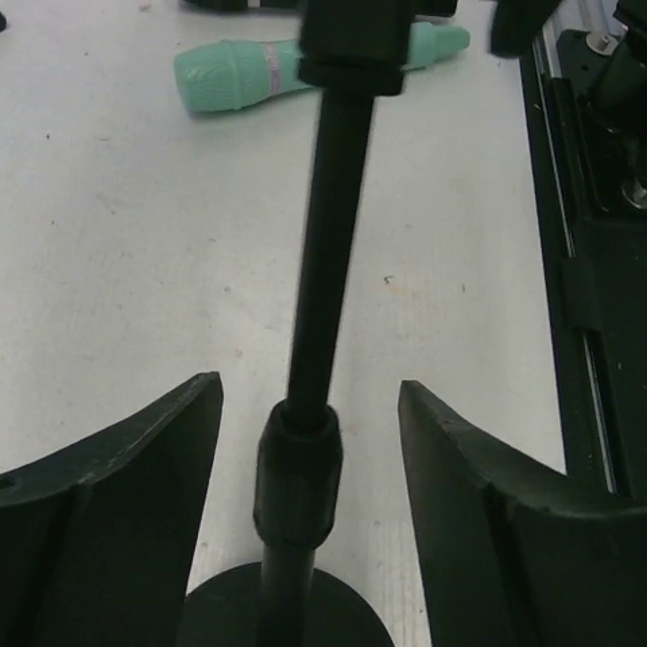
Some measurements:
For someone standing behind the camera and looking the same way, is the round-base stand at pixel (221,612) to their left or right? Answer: left
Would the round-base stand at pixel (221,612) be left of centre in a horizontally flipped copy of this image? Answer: no
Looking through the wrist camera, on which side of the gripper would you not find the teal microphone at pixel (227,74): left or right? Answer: right
